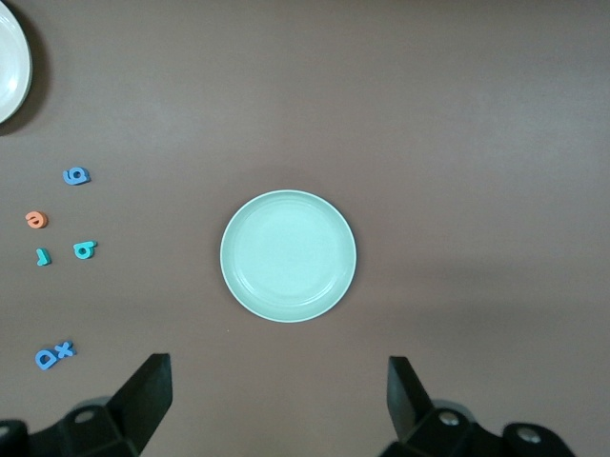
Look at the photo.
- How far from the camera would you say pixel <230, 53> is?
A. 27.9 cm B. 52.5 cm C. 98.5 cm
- B
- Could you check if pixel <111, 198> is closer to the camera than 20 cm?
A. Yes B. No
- B
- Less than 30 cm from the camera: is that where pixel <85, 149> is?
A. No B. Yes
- A
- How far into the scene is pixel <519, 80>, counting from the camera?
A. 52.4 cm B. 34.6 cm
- A
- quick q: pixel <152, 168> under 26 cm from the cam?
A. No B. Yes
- A
